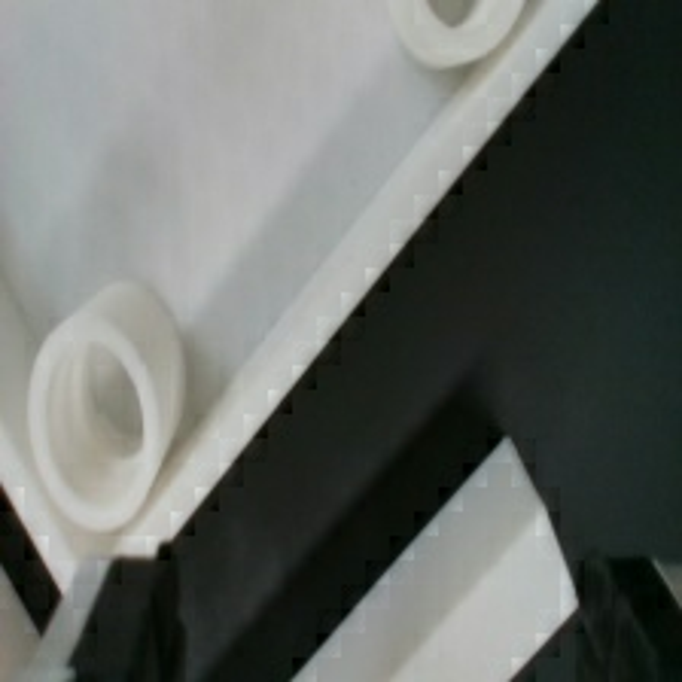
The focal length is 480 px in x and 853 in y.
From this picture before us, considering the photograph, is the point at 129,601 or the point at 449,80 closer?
the point at 129,601

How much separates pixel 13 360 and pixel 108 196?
0.041 m

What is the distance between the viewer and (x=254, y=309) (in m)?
0.146

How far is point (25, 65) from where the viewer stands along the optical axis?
5.27 inches

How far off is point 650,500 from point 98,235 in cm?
18.4

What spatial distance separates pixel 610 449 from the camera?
0.161 m

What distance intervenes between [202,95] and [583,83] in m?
0.112

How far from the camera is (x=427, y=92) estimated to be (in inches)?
5.49

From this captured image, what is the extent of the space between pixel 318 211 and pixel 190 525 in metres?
0.071

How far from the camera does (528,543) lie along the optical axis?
0.129 m

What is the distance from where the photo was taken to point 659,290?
15.4 cm

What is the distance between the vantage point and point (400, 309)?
5.92 inches

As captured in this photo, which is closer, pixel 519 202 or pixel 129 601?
pixel 129 601

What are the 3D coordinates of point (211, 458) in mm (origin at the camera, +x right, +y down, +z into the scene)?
(-35, 18, 124)

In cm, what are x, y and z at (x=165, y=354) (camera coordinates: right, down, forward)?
(-5.3, 0.3, 14.1)

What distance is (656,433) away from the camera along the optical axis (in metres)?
0.161

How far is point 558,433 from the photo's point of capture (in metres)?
0.160

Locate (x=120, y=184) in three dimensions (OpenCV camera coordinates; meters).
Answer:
(-0.065, -0.025, 0.139)

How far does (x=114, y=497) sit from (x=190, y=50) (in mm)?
72

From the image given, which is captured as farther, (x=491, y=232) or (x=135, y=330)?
(x=491, y=232)

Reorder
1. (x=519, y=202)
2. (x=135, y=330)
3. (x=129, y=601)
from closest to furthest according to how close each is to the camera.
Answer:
1. (x=129, y=601)
2. (x=135, y=330)
3. (x=519, y=202)

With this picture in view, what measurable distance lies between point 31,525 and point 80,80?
0.069 meters

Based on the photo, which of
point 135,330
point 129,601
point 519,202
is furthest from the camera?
point 519,202
